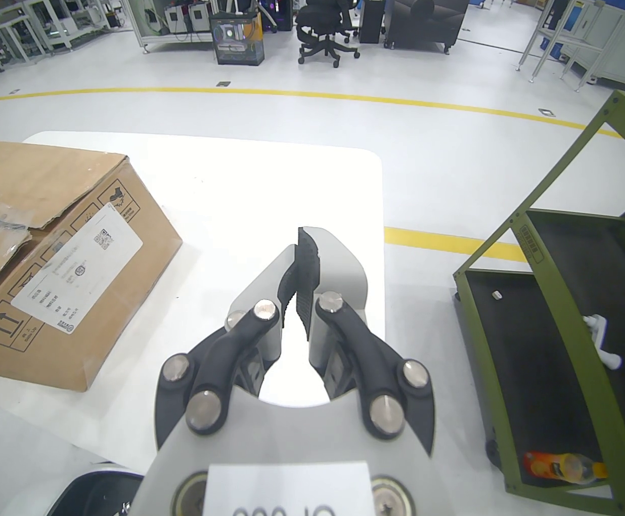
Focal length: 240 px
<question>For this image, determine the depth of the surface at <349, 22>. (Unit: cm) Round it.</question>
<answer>about 220 cm</answer>
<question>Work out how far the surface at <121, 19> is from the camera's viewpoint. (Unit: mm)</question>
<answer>about 3591 mm</answer>
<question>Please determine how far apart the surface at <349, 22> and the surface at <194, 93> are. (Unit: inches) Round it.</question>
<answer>about 66 in</answer>
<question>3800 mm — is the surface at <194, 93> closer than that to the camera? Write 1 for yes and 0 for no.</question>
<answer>1</answer>
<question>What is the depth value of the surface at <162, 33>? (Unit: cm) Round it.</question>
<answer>about 259 cm</answer>
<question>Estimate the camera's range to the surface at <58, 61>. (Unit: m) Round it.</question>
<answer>about 2.65 m</answer>
